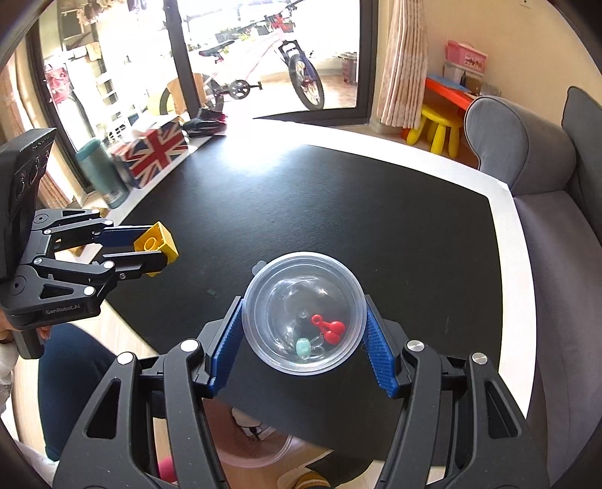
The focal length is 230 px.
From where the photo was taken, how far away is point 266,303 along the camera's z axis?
0.364 ft

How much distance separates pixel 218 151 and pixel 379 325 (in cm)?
48.6

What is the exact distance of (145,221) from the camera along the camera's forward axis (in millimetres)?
344

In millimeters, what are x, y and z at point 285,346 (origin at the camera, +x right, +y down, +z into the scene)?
(-7, 49, 105)

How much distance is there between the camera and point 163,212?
35.2cm

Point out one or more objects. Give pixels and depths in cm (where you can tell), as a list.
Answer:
- translucent round container (263, 451)
- black table (339, 207): 32.9 cm

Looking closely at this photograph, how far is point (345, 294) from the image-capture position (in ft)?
0.35

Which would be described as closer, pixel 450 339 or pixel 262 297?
pixel 262 297

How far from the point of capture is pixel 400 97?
988 mm

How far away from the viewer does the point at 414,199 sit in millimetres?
333

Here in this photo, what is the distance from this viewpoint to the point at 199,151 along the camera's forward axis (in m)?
0.47

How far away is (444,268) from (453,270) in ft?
0.05

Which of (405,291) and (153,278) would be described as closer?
(405,291)

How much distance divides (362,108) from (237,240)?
1.43m

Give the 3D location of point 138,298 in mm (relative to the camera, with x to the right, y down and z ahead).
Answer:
(-222, 73, 254)

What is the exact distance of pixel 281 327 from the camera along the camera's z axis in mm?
109

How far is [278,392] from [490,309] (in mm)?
272

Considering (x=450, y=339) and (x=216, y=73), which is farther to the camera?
(x=216, y=73)
